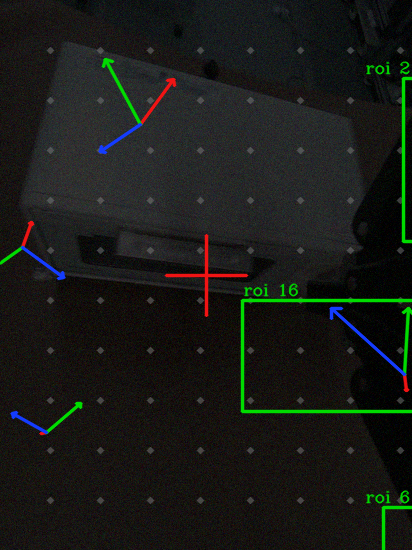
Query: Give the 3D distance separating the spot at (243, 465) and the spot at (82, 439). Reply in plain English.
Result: Looks like 0.210 m.
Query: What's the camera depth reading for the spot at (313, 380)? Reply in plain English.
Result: Around 0.507 m.
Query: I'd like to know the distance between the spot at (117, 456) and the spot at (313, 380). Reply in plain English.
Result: Best guess: 0.300 m.
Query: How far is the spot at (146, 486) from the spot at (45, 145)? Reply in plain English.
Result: About 0.395 m, straight-line.
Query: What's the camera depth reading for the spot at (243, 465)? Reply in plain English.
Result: Estimated at 0.436 m.
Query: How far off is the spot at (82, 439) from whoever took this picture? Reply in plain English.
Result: Roughly 0.399 m from the viewpoint.
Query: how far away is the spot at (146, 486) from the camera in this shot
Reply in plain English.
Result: It's about 0.398 m away.
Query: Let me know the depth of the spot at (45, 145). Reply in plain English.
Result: About 0.296 m from the camera.
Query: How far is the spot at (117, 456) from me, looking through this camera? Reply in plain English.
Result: Maybe 0.401 m.
